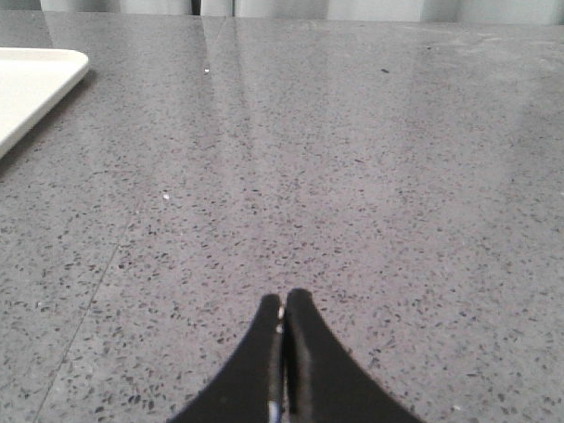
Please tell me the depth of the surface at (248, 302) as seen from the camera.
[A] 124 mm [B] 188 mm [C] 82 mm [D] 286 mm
B
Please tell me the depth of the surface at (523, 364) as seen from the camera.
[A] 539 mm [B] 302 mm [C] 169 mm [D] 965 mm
C
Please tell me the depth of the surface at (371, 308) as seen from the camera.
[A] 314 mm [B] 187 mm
B
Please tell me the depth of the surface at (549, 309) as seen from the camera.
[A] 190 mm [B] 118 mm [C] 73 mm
A
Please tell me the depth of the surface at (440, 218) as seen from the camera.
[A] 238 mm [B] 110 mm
A
